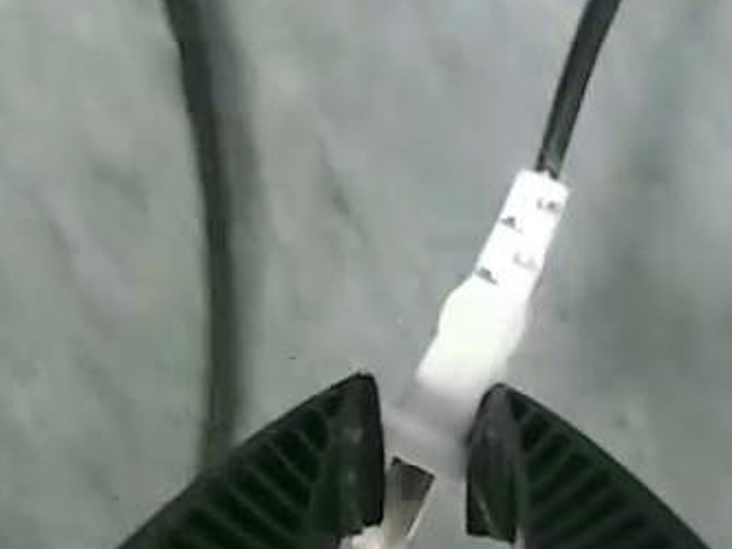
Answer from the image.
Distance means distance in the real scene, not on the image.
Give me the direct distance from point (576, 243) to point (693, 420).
Around 45 mm.
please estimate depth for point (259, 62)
Around 164 mm.
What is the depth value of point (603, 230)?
Around 172 mm.
